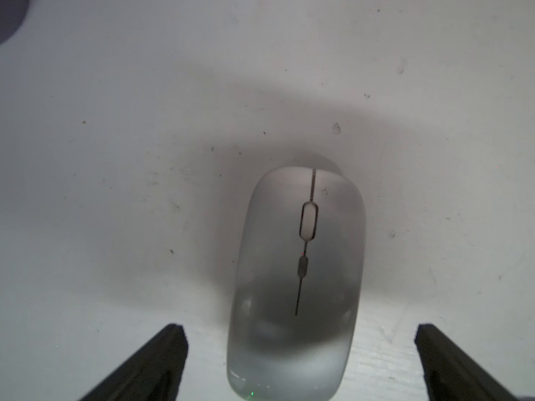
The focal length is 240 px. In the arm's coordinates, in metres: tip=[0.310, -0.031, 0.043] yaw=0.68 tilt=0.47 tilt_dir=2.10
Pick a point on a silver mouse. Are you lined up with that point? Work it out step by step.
Silver mouse: at (298, 278)
Going straight down, the gripper lands at: (301, 325)
Error right in the picture ≈ -0.002 m
Error up in the picture ≈ 0.018 m
Picture right, in the arm's axes = (cos(yaw), sin(yaw)) = (cos(0.68), sin(0.68)) = (0.778, 0.629)
Picture up, in the arm's axes = (-sin(yaw), cos(yaw)) = (-0.629, 0.778)
Move = error right · picture right + error up · picture up = -0.002 · (0.778, 0.629) + 0.018 · (-0.629, 0.778) = (-0.013, 0.013) m
New position = tip + move = (0.310, -0.031) + (-0.013, 0.013) = (0.297, -0.018) m
Length of the move = √((-0.013)² + 0.013²) = 0.018 m
Lined up (within 0.02 m)? 0.018 < 0.02, so yes
